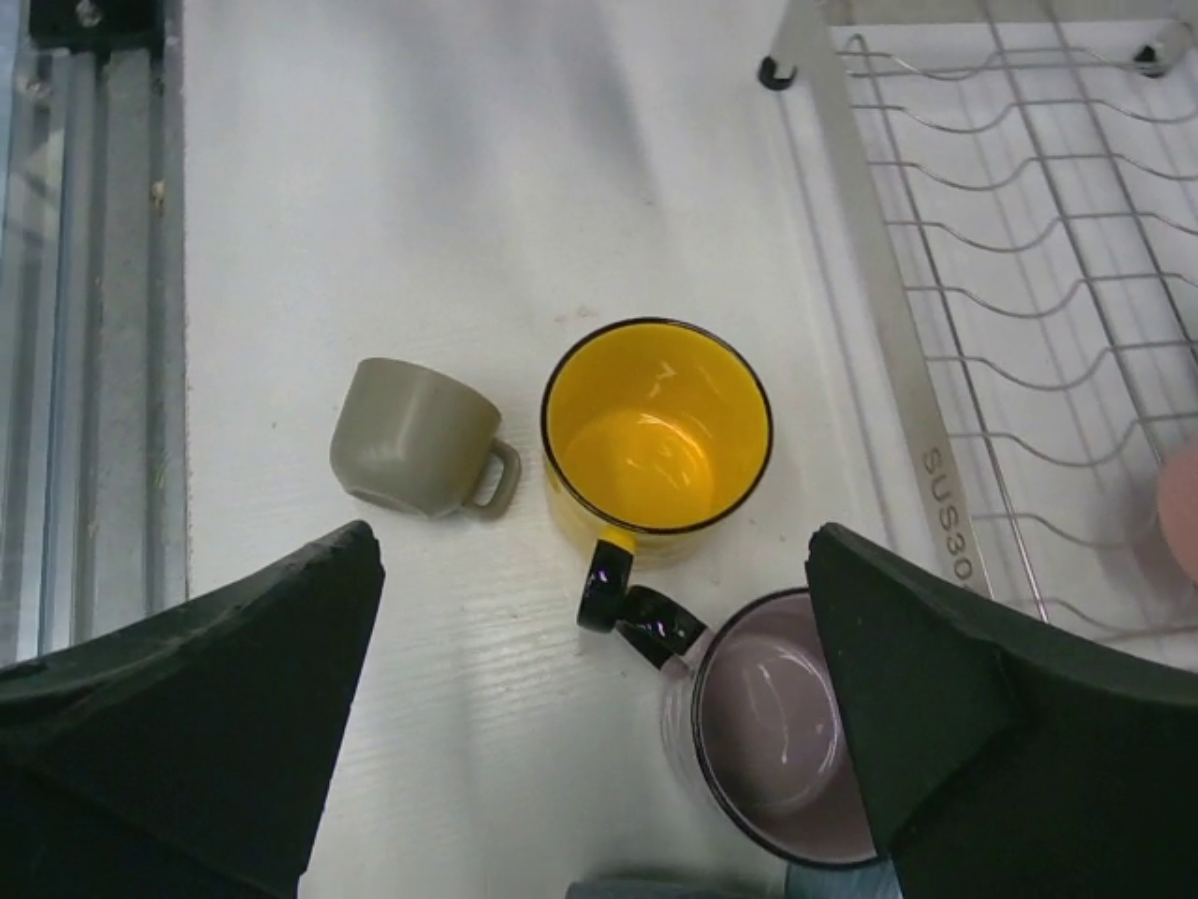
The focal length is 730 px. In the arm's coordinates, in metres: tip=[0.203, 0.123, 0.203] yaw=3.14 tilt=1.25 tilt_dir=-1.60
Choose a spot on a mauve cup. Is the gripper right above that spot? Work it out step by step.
Mauve cup: at (777, 727)
Where the gripper would land: (575, 627)
Gap right in the picture ≈ 0.088 m
Gap up in the picture ≈ -0.035 m
Picture right, in the arm's axes = (cos(yaw), sin(yaw)) = (cos(3.14), sin(3.14)) = (-1.000, 0.002)
Picture up, in the arm's axes = (-sin(yaw), cos(yaw)) = (-0.002, -1.000)
Move = gap right × picture right + gap up × picture up = 0.088 × (-1.000, 0.002) + (-0.035) × (-0.002, -1.000) = (-0.088, 0.035) m
Target = tip + move = (0.203, 0.123) + (-0.088, 0.035) = (0.115, 0.158) m
Distance to move = √((-0.088)² + 0.035²) = 0.095 m
Lined up (within 0.02 m)? 0.095 ≥ 0.02, so no
